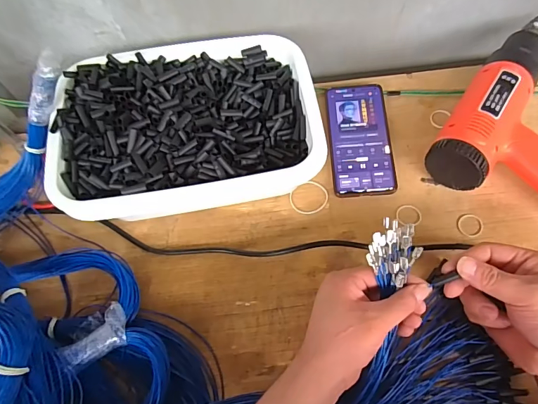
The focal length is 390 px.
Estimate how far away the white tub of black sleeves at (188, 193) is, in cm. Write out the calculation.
Edges: (44, 159), (321, 111)
Real size across the view ≈ 33.2 cm
Apparent size = √((321 - 44)² + (159 - 111)²) = 281 px
Distance from the camera = focal length × real size / apparent size = 390 × 33.2 / 281 = 46.1 cm
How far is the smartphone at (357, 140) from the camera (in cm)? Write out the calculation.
Edges: (355, 86), (366, 195)
Real size across the view ≈ 14.0 cm
Apparent size = √((366 - 355)² + (195 - 86)²) = 110 px
Distance from the camera = focal length × real size / apparent size = 390 × 14.0 / 110 = 49.6 cm
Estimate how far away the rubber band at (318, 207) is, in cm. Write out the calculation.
Edges: (293, 210), (326, 189)
Real size across the view ≈ 4.8 cm
Apparent size = √((326 - 293)² + (210 - 189)²) = 39 px
Distance from the camera = focal length × real size / apparent size = 390 × 4.8 / 39 = 48.0 cm
